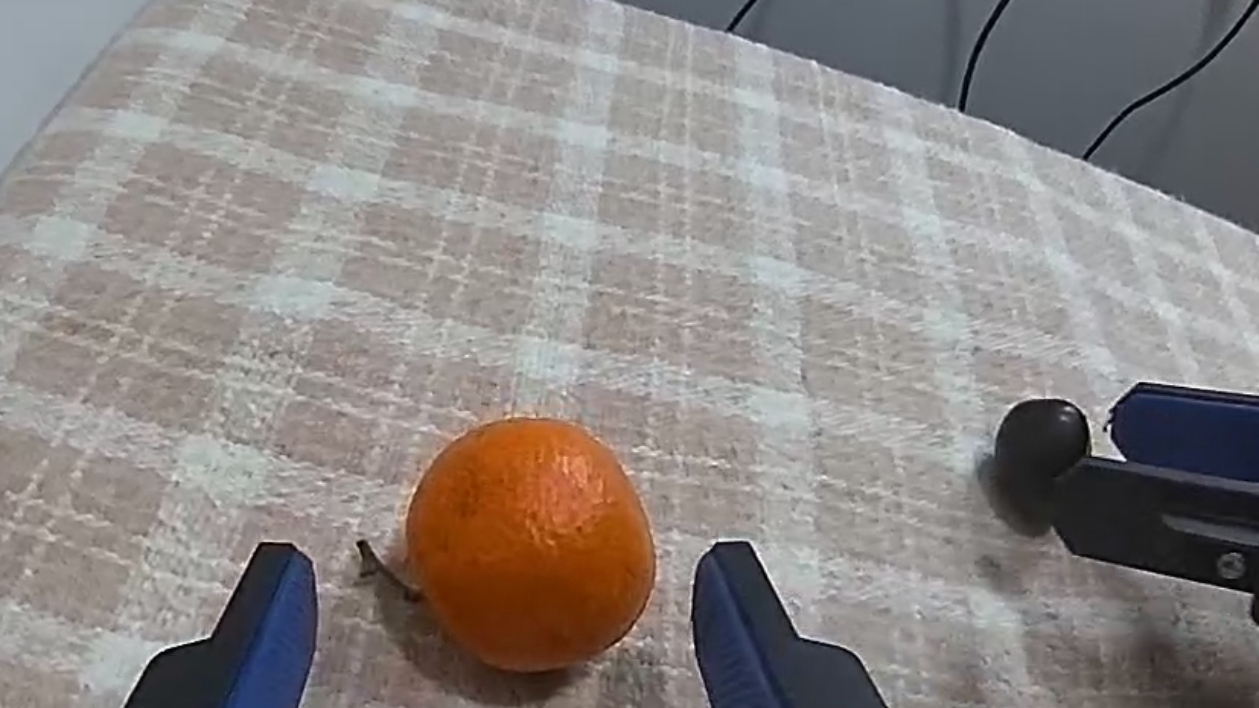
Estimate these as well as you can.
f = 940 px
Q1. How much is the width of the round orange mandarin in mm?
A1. roughly 33 mm

